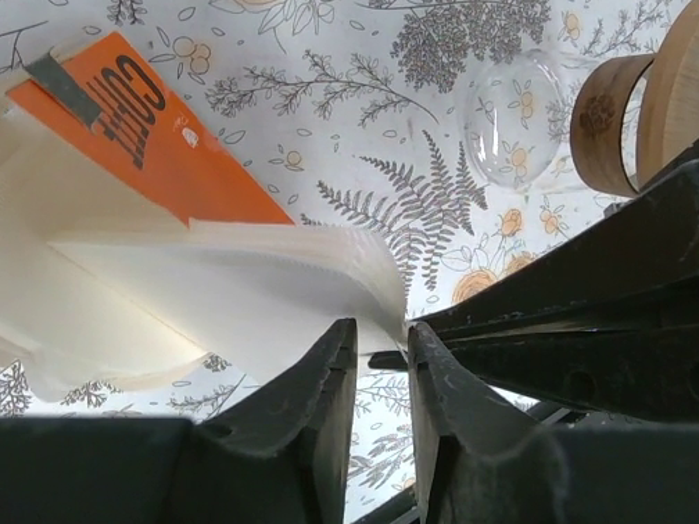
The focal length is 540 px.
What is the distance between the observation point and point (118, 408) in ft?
0.903

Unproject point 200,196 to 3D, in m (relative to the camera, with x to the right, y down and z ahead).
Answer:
(-0.051, -0.023, 0.189)

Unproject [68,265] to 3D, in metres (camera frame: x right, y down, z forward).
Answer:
(-0.085, 0.001, 0.170)

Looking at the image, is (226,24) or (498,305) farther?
(226,24)

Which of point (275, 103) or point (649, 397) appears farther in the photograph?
point (275, 103)

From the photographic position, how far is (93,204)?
0.547 feet

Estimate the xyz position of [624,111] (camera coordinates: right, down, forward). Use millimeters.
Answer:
(126, -69, 238)

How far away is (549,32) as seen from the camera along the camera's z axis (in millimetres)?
338

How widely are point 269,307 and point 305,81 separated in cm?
15.7

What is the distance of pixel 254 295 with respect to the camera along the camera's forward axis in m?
0.158

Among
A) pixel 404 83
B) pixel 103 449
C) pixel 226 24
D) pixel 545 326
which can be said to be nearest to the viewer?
pixel 103 449

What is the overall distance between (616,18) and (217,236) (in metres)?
0.349

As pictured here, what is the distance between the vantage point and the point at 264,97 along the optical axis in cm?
27.1

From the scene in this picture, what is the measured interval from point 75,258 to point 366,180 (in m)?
0.172

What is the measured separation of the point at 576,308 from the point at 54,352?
14.4 centimetres

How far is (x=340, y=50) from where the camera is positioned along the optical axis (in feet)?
0.924

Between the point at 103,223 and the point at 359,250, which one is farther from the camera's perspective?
the point at 103,223

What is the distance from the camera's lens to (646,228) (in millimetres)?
106

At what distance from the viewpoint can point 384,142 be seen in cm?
30.5

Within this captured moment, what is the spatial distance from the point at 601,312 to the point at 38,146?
0.161 meters

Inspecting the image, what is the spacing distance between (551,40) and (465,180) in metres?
0.109

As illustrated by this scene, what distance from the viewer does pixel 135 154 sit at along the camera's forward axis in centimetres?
16.3

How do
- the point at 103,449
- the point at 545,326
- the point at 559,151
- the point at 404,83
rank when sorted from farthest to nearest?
the point at 559,151 > the point at 404,83 > the point at 545,326 > the point at 103,449
